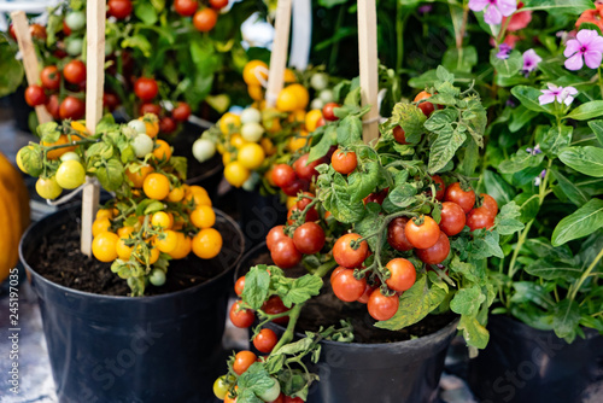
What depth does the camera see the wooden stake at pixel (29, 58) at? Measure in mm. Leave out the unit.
892
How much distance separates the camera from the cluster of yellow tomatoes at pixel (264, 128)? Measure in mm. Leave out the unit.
945
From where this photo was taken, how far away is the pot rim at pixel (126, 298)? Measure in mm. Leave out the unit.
787
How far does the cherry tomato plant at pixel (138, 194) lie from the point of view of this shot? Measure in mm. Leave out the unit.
832
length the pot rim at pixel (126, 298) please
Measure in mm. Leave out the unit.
194
